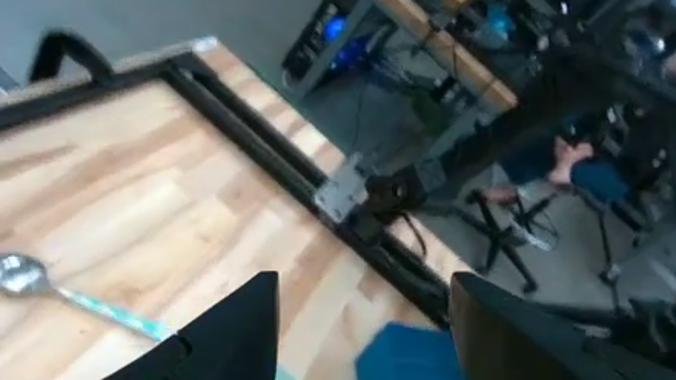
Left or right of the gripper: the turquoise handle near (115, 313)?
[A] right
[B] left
[B] left
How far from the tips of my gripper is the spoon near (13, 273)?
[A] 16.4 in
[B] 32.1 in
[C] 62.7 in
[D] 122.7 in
[A] 16.4 in
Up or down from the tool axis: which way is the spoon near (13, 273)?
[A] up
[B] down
[B] down
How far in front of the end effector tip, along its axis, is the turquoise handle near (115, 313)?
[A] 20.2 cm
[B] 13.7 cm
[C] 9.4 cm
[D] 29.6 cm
[D] 29.6 cm
